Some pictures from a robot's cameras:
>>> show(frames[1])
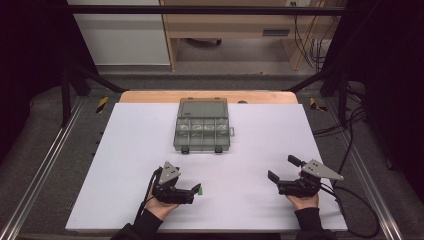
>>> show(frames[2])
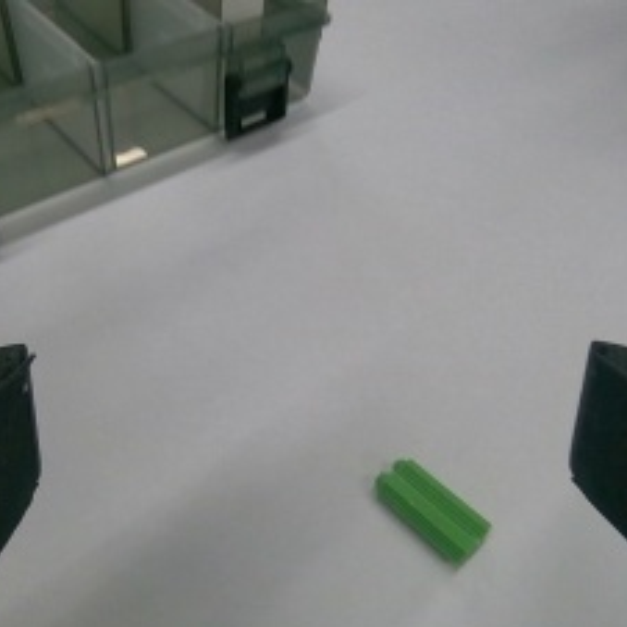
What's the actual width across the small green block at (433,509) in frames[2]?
Approx. 0.012m.
